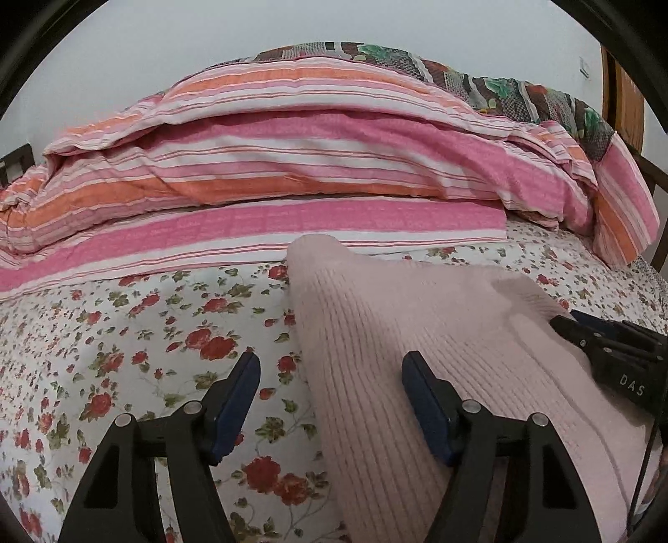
I'd like the distance from the camera to the floral bedsheet near [125, 334].
(A) 16 cm (B) 11 cm (C) 22 cm
-> (A) 16 cm
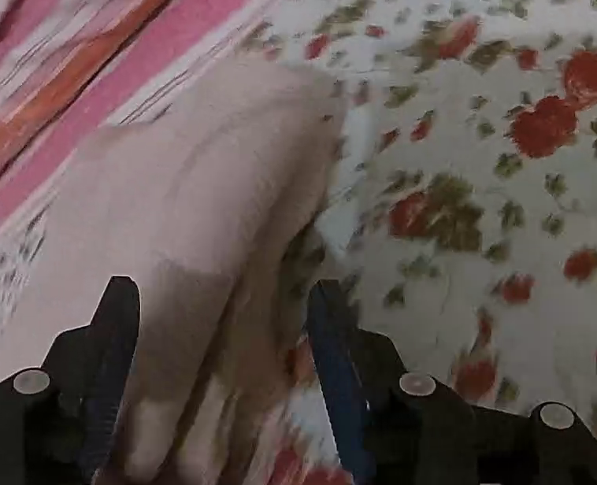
I'd like the distance from the camera to pixel [9, 245].
(A) 24 cm (B) 51 cm
-> (B) 51 cm
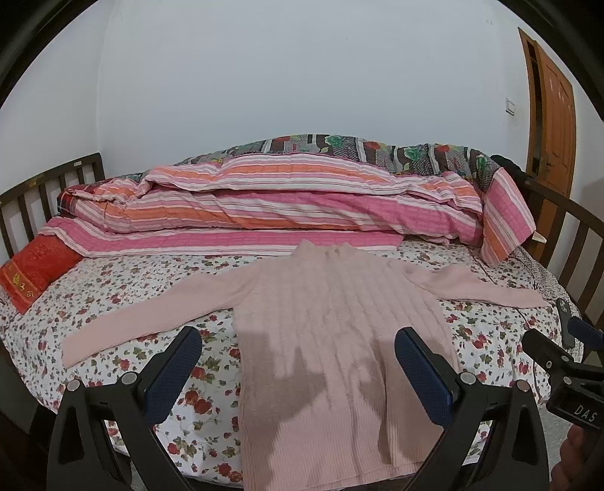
I'd like the distance from the camera to the floral bedsheet near [125, 295].
(A) 57 cm (B) 40 cm
-> (B) 40 cm
